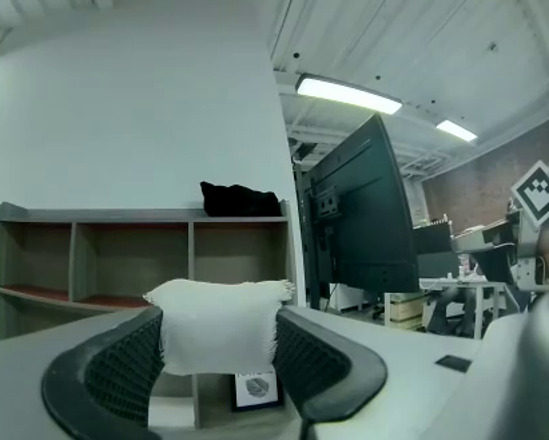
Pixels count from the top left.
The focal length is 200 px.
The scene depth at the point at (215, 230) is 58.2 centimetres.
Of the point at (122, 34) and the point at (56, 111), the lower depth value goes to the point at (56, 111).
Seen from the camera, the point at (354, 186) lies at a depth of 93.0 centimetres.
When the point at (190, 147) and the point at (333, 117) are compared by camera distance, the farther is the point at (333, 117).
The point at (132, 329) has a depth from the camera of 6.7 centimetres.
